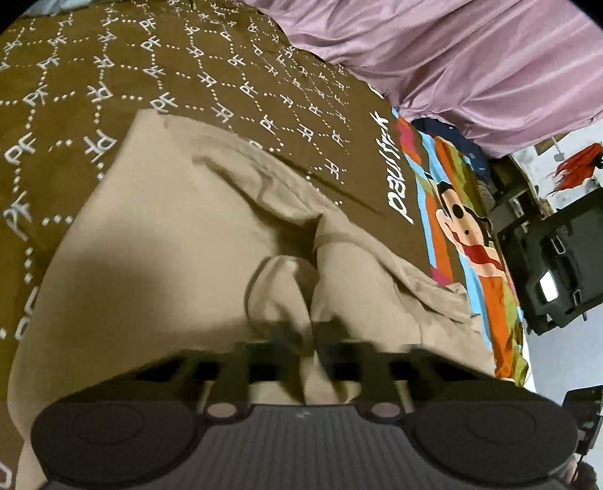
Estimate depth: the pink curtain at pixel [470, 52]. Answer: about 805mm
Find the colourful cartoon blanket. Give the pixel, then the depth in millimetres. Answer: [463, 225], 701mm
